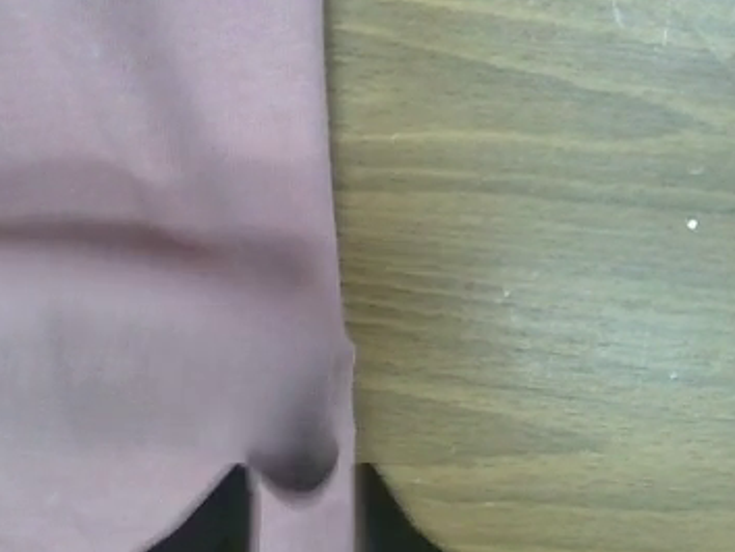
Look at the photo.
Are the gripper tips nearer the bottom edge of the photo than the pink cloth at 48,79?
yes
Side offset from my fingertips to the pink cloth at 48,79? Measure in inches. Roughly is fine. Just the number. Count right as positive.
-2
